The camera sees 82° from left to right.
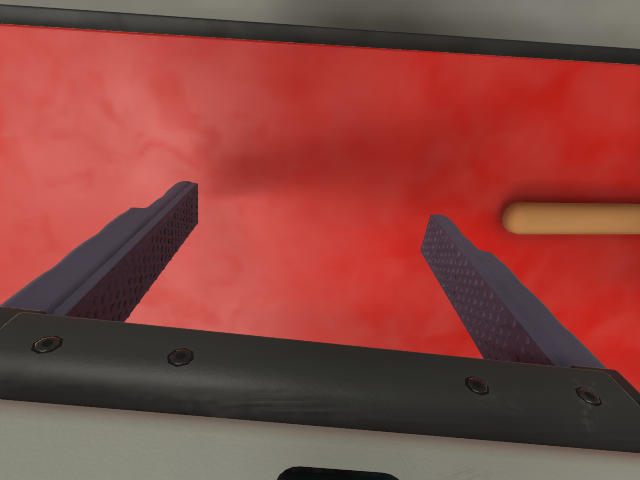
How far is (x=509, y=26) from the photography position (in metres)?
1.000

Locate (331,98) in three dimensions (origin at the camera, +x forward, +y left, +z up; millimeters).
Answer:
(223, -7, 86)

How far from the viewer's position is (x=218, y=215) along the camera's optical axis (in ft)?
0.803

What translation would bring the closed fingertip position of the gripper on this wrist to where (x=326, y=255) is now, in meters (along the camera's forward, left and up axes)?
(0.058, -0.008, -0.023)

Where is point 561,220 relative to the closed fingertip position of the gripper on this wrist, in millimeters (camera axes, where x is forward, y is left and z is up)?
(42, -167, 1)

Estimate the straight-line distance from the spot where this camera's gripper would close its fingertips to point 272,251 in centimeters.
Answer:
6.3

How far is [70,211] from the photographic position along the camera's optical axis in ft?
0.766

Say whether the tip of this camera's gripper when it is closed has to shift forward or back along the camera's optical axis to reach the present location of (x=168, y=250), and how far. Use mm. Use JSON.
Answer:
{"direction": "back", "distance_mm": 45}

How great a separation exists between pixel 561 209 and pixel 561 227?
0.040 feet

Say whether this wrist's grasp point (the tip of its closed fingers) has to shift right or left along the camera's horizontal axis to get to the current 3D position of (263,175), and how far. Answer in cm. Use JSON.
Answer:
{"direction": "left", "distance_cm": 3.3}

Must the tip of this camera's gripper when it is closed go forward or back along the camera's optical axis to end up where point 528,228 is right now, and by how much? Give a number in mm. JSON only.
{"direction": "forward", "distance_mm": 42}

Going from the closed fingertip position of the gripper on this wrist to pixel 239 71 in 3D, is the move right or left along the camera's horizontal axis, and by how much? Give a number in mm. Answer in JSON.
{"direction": "left", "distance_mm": 43}

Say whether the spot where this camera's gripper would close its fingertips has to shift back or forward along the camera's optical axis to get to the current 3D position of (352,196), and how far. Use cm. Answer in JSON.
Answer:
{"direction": "forward", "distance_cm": 4.2}

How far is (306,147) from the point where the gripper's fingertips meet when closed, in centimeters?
5.3

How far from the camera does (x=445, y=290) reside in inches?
6.93

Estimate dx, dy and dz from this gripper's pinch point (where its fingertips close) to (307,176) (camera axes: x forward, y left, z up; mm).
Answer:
(33, 5, 29)

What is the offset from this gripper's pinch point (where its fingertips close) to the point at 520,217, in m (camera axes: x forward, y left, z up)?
(0.040, -0.138, 0.003)

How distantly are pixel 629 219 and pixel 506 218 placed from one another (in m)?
0.086

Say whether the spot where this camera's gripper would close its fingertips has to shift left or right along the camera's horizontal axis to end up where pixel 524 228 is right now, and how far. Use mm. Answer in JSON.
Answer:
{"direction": "right", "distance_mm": 142}
